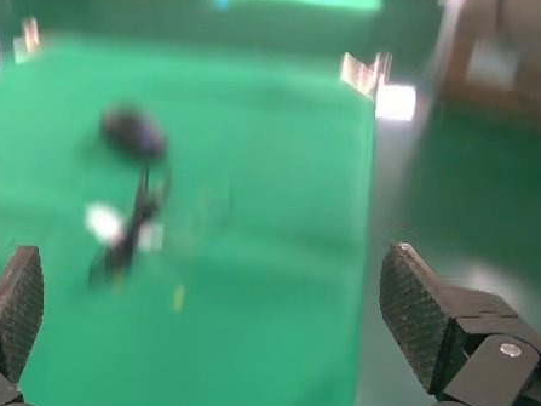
Prompt: hey which is further back, the point at (298,349) or the point at (477,307)
Response: the point at (298,349)

Prompt: Can you tell me which is farther away, the point at (179,113) or the point at (300,266)?
Response: the point at (179,113)

Prompt: Which is closer to the camera if you compare the point at (274,219) and the point at (159,80)?
Response: the point at (274,219)

Prompt: Estimate how far from the lens the point at (297,107) is. A rough figure will do. Say it as you would aloud.
Response: seventy centimetres

Prompt: Distance of the point at (300,266) relative to the point at (159,80)? A rough figure will do. Say it as you would aloud.
Response: thirty-five centimetres

